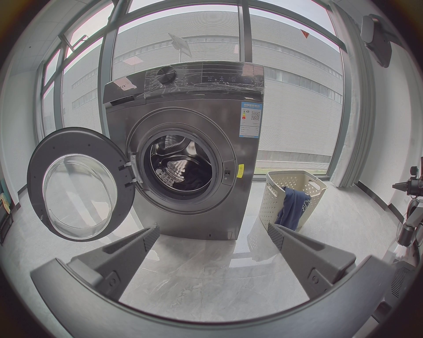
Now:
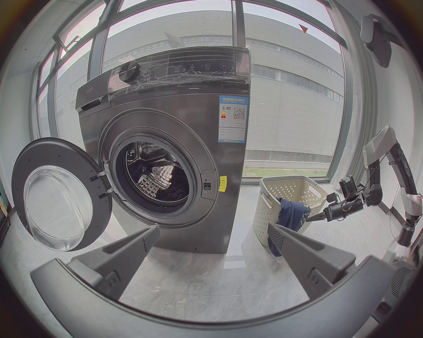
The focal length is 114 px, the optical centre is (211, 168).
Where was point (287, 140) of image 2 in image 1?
[288, 139]
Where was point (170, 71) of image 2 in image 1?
[204, 80]
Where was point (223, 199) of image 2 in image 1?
[239, 184]
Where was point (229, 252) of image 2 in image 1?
[239, 239]
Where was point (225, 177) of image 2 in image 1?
[242, 165]
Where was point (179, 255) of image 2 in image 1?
[193, 243]
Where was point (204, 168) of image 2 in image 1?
[226, 158]
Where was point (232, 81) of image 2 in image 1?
[251, 91]
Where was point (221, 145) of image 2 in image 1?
[240, 140]
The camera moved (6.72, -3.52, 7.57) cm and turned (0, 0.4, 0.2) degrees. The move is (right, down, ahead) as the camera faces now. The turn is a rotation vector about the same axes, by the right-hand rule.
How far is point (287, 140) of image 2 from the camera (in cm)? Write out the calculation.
Match in image 1: (288, 139)
Lens distortion: too large to triangulate
Depth ≈ 103.6 cm
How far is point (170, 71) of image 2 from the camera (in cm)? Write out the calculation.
Match in image 1: (204, 80)
Lens distortion: too large to triangulate
Depth ≈ 19.9 cm
